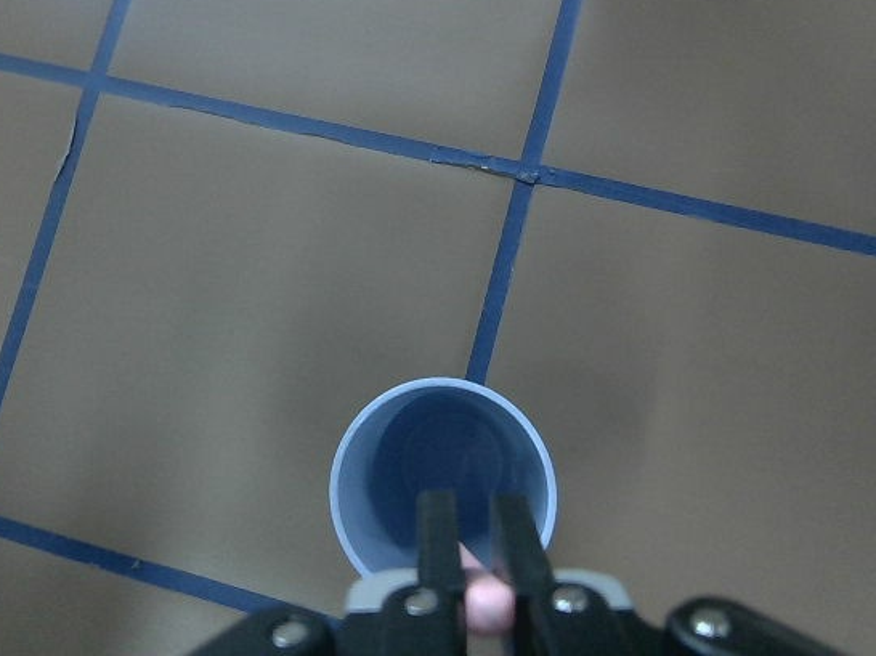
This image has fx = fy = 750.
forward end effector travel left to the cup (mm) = 199
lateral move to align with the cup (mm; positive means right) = -4
